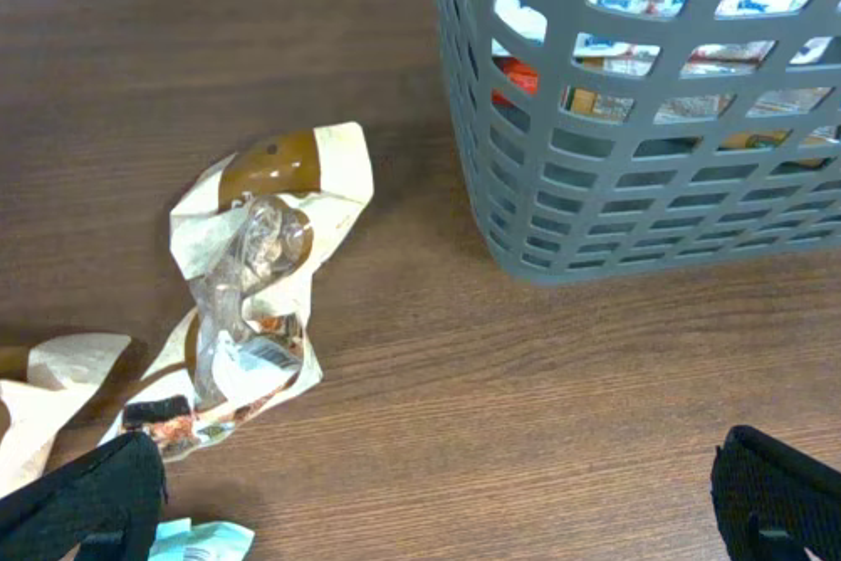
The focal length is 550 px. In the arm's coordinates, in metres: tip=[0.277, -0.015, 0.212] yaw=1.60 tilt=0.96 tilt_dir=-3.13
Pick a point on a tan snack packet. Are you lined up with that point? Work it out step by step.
Tan snack packet: pixel (266, 215)
Spot straight below the gripper: (435, 534)
Offset right in the picture ≈ -0.101 m
Offset up in the picture ≈ 0.162 m
Picture right, in the arm's axes = (cos(yaw), sin(yaw)) = (cos(1.60), sin(1.60)) = (-0.029, 1.000)
Picture up, in the arm's axes = (-sin(yaw), cos(yaw)) = (-1.000, -0.029)
Move = offset right × picture right + offset up × picture up = -0.101 × (-0.029, 1.000) + 0.162 × (-1.000, -0.029) = (-0.159, -0.106) m
Goal = tip + move = (0.277, -0.015) + (-0.159, -0.106) = (0.118, -0.121) m
Length of the move = √((-0.159)² + (-0.106)²) = 0.191 m
Lined up (within 0.02 m)? 0.191 ≥ 0.02, so no
